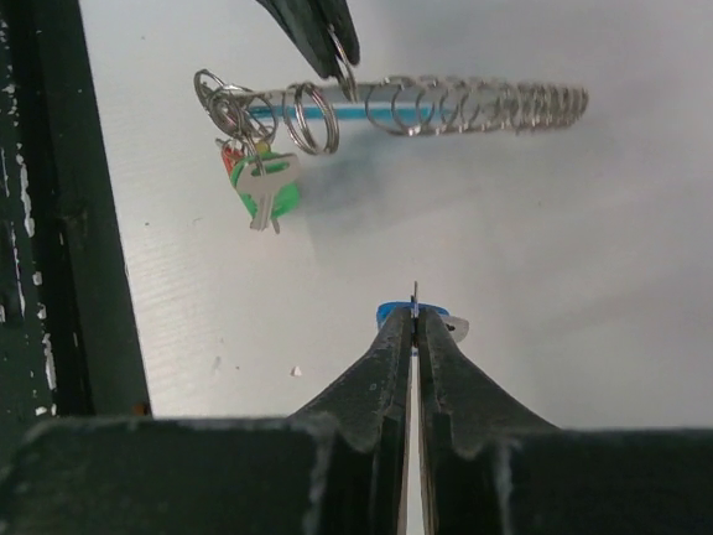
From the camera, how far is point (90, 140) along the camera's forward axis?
12.60 inches

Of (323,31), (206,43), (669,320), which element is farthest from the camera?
(206,43)

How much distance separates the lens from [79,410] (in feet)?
0.92

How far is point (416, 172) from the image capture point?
0.29 meters

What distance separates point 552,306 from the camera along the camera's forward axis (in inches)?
10.57

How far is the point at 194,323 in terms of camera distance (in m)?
0.28

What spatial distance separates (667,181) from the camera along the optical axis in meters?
0.28

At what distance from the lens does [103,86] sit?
31.4cm

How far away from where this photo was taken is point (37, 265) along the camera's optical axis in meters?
0.29

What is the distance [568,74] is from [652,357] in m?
0.17

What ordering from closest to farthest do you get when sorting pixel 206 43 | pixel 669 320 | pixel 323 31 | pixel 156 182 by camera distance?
pixel 323 31
pixel 669 320
pixel 156 182
pixel 206 43

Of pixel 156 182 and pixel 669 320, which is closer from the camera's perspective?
pixel 669 320

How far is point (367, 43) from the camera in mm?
313

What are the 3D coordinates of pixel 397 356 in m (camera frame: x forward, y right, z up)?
(0.105, 0.008, -0.017)

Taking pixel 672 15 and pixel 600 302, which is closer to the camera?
pixel 600 302

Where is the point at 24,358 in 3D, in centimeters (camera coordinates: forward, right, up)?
(27.6, -15.9, -4.4)

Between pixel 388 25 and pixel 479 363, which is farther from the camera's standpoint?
pixel 388 25

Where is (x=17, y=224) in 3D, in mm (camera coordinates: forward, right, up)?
(294, -173, 22)

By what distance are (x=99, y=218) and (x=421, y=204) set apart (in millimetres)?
178

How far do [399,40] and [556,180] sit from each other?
125 millimetres

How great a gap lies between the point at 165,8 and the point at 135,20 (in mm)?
18

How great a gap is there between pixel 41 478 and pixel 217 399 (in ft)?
0.80

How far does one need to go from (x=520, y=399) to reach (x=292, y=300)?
0.12 metres
